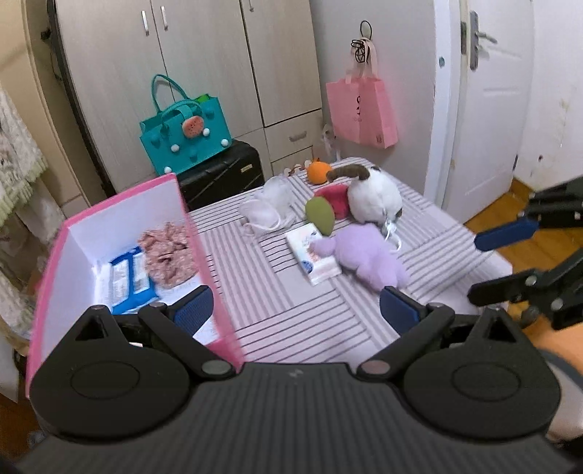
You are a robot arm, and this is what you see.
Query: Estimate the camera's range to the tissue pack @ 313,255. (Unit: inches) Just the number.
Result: 13.1
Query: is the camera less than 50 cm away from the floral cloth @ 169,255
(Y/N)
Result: Y.
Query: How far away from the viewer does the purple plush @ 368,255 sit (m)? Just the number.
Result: 0.298
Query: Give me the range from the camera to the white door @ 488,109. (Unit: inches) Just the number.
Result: 33.4
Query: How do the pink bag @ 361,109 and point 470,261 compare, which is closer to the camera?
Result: point 470,261
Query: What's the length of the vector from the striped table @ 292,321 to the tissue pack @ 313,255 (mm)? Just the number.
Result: 86
